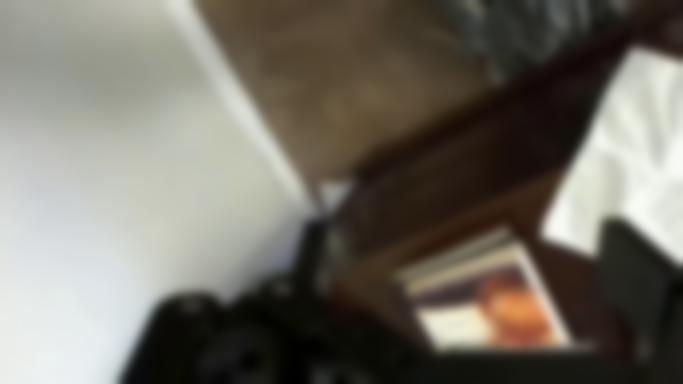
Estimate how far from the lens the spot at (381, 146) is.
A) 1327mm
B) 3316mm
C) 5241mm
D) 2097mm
A)
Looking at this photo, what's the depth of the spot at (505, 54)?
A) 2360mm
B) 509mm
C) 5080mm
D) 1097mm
D)
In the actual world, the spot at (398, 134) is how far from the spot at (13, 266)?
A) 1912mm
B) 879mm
B)
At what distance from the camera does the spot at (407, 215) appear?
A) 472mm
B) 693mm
B)
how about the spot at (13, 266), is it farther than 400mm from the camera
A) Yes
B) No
A)
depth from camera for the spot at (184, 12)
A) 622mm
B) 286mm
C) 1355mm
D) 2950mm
C)
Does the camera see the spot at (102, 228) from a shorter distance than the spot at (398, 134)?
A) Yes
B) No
A)
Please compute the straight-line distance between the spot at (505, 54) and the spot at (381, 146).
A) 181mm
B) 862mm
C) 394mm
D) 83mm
C)
